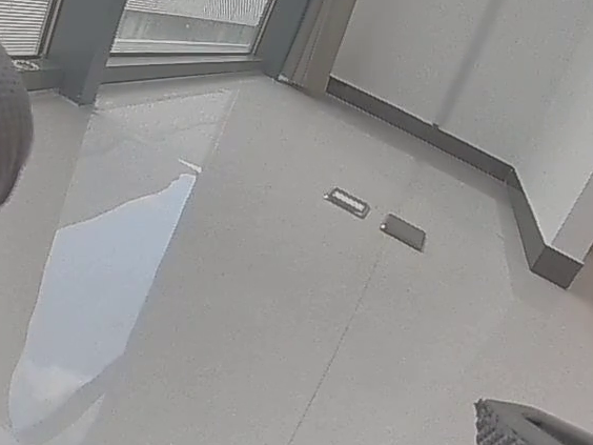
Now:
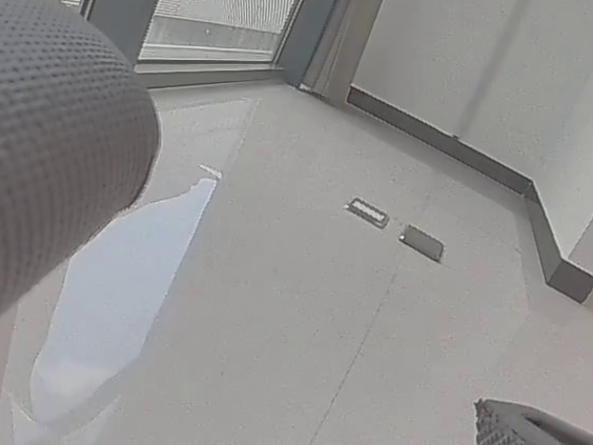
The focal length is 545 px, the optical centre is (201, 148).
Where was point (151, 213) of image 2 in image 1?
[132, 209]
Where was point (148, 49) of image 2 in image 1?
[123, 43]
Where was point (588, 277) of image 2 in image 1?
[572, 262]
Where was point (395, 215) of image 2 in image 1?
[376, 204]
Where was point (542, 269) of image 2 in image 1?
[525, 256]
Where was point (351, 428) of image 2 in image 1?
[335, 423]
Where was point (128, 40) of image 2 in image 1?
[96, 35]
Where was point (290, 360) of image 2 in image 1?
[272, 355]
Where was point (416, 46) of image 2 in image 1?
[396, 36]
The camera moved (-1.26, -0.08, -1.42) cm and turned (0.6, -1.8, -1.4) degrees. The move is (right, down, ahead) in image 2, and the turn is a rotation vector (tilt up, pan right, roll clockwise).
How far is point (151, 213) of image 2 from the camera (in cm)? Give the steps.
In image 1: (132, 209)
Lens distortion: small
Without the rotation = (132, 209) rotated by (-0.6, 1.8, 1.4) degrees = (148, 213)
Parallax in x = 148 - 151 = -3 px, too small to triangulate
Depth ≈ 99.1 cm
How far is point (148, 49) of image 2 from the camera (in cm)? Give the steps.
In image 1: (123, 43)
Lens distortion: small
Without the rotation = (123, 43) rotated by (-0.6, 1.8, 1.4) degrees = (143, 48)
Parallax in x = 143 - 148 = -5 px, too small to triangulate
Depth ≈ 171.4 cm
